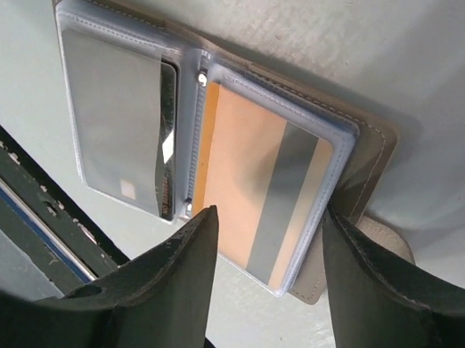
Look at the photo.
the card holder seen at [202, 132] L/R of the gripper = Left.
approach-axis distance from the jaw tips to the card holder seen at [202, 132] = 0.029 metres.
